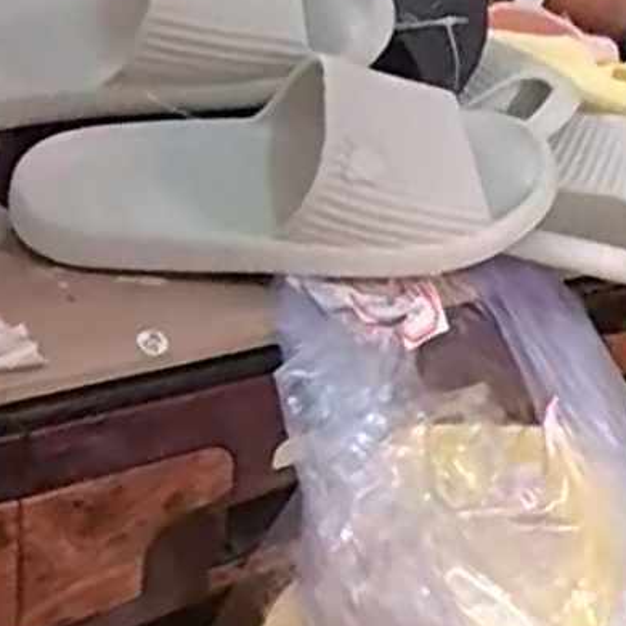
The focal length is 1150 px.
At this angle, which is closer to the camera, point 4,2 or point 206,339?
point 206,339

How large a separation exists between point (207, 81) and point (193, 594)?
0.817 ft

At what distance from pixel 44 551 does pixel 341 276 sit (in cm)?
18.4

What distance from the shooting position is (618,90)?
0.774 meters

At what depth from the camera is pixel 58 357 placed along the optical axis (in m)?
0.450

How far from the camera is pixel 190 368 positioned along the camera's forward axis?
1.602 ft

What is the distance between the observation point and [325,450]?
464mm

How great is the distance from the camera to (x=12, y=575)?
459 millimetres

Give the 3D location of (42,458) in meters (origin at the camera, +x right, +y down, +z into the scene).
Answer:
(-0.104, 0.056, 0.446)

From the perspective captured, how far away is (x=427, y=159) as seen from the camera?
53.7 cm

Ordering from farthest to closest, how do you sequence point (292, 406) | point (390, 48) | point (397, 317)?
point (390, 48)
point (397, 317)
point (292, 406)

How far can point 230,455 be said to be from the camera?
0.509 m

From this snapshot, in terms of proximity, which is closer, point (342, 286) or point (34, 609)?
point (34, 609)

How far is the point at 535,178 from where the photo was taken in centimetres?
58.0

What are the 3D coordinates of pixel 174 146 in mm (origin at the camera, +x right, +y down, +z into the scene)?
(-70, -84, 579)

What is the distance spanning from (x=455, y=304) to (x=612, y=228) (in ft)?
0.300

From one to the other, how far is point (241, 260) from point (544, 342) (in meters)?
0.177

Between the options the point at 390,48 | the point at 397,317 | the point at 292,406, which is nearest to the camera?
the point at 292,406

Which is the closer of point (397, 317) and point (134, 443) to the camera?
point (134, 443)

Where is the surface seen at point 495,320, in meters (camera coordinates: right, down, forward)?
(0.095, 0.004, 0.605)

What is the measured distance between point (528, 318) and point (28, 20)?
31.4cm

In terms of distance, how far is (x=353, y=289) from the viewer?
55.1 cm

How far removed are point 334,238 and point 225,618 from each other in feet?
0.639
